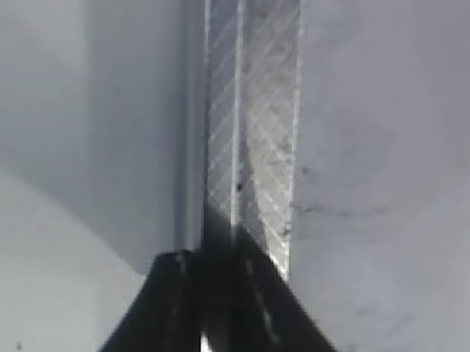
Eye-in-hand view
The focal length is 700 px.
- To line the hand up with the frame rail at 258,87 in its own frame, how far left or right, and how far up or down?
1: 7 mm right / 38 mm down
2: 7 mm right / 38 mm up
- 2: 7 mm right / 38 mm up
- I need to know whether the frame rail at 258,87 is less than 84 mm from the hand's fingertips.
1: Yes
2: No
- 1: Yes
